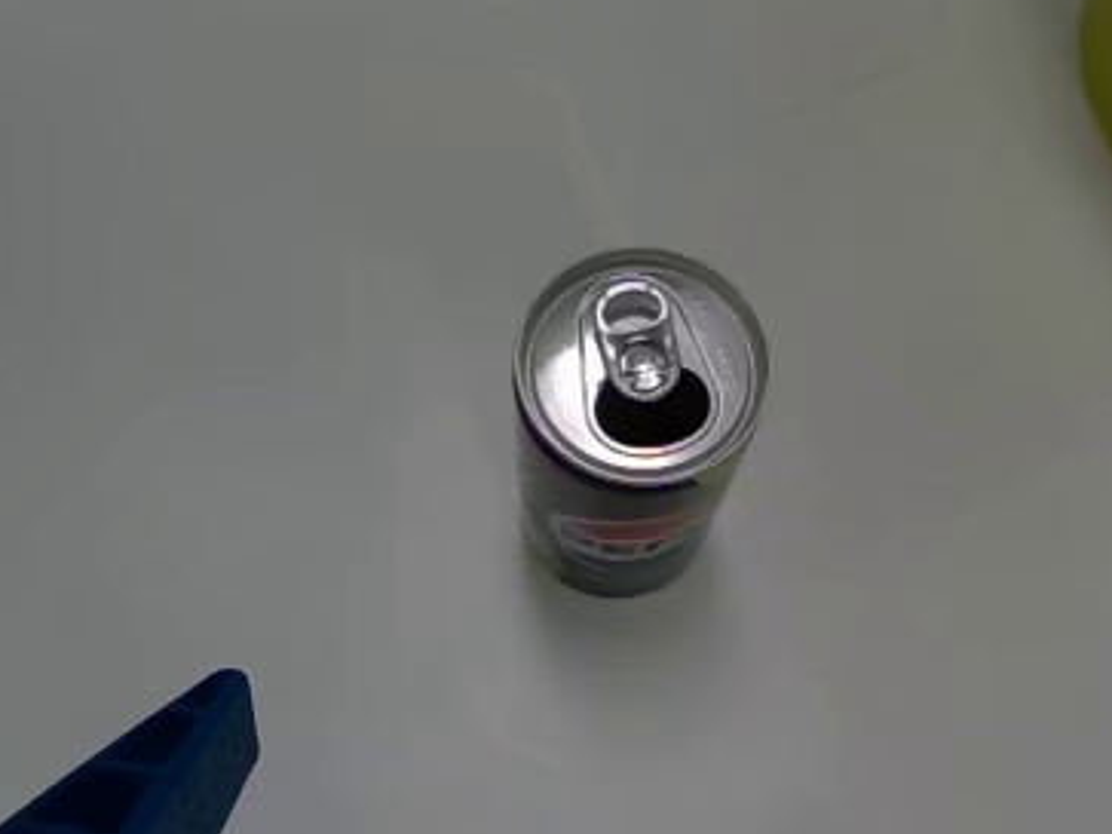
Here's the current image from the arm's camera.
[request] Could you tell me whether the can would fit into a gap 1.9 centimeters wide?
[reply] No.
